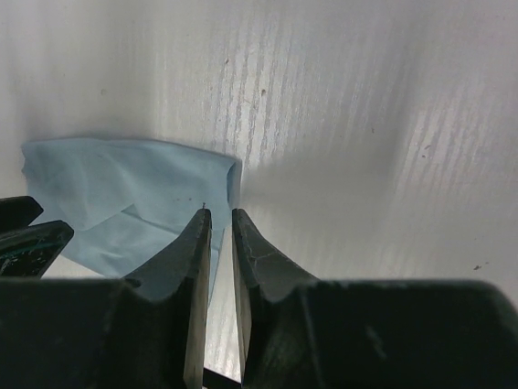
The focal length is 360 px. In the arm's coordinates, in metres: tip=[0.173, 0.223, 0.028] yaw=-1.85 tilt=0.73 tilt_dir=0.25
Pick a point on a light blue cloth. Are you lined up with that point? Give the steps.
Light blue cloth: pixel (127, 194)
Where the gripper would land if it went straight down: (238, 200)
Offset right in the picture ≈ -0.065 m
Offset up in the picture ≈ -0.006 m
Picture right, in the arm's axes = (cos(yaw), sin(yaw)) = (cos(-1.85), sin(-1.85)) = (-0.276, -0.961)
Picture up, in the arm's axes = (-sin(yaw), cos(yaw)) = (0.961, -0.276)
Move = offset right × picture right + offset up × picture up = -0.065 × (-0.276, -0.961) + (-0.006) × (0.961, -0.276) = (0.012, 0.064) m
Target = tip + move = (0.173, 0.223) + (0.012, 0.064) = (0.185, 0.287) m
Length of the move = √(0.012² + 0.064²) = 0.065 m
Lined up (within 0.02 m)? 0.065 ≥ 0.02, so no
